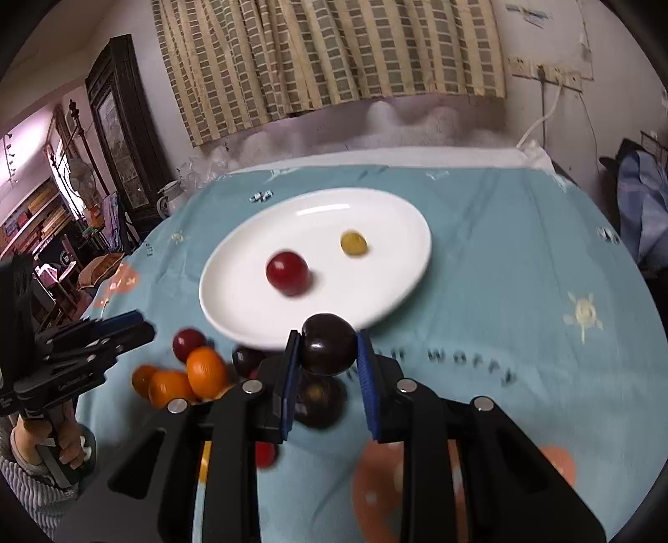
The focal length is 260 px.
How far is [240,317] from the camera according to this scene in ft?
0.810

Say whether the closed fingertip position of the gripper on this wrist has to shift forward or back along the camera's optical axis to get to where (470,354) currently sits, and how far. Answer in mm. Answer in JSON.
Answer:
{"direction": "forward", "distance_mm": 36}

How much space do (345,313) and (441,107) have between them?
0.946m

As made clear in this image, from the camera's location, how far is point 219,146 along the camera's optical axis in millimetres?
1187

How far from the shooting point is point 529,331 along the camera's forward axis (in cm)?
15.5

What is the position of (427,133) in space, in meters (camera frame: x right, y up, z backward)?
(0.382, 0.551, -0.856)

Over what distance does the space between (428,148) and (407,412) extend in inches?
22.64

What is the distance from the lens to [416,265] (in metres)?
0.216

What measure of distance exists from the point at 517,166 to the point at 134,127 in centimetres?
178.3

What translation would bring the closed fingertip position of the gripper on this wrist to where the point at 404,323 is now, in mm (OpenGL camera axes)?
(61, -6, -78)

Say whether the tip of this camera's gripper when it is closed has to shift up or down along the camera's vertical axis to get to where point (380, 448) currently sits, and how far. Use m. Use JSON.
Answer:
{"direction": "down", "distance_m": 0.076}

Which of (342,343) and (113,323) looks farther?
(113,323)

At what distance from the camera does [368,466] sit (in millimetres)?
127

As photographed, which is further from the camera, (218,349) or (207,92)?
(207,92)

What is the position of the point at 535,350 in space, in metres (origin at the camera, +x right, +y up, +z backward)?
(0.154, -0.058, -0.141)

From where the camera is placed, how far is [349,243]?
0.269 metres

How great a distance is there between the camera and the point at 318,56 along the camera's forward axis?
654 millimetres

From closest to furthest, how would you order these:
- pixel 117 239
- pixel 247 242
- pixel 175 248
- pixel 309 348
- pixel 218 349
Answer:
pixel 309 348
pixel 218 349
pixel 247 242
pixel 175 248
pixel 117 239

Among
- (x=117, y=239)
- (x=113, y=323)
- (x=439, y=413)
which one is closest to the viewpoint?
(x=439, y=413)

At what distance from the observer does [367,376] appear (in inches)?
3.38

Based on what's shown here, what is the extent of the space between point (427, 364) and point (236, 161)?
4.513 feet

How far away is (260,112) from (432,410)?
1118 millimetres

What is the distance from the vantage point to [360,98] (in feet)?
2.540

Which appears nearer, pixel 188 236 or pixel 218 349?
pixel 218 349

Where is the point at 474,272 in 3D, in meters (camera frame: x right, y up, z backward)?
(0.139, 0.000, -0.221)

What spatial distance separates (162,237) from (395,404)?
582 mm

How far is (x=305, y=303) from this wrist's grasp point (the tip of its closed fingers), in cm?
11.9
